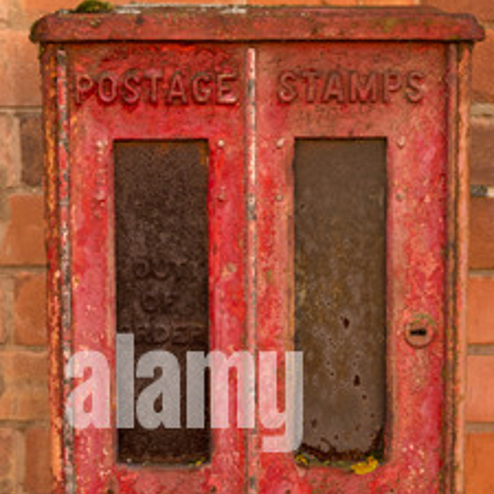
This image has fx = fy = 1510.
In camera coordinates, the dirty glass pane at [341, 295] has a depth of 119cm.
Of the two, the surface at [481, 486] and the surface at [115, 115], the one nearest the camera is the surface at [115, 115].
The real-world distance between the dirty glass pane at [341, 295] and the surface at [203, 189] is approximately 14cm.
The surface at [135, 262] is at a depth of 119cm.
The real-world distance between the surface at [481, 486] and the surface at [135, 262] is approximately 47cm.
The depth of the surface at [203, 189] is 118cm.
